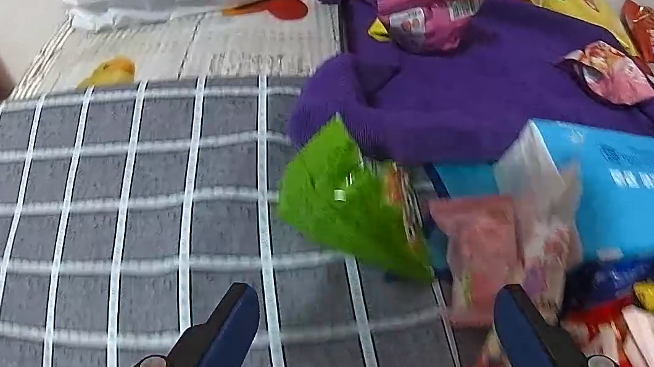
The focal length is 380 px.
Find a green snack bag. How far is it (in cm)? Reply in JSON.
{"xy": [353, 204], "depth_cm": 16.3}
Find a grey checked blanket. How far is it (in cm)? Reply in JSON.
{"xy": [107, 216], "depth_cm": 17.5}
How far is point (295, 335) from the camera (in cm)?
16.6
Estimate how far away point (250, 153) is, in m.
0.21
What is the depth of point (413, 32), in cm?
26.1
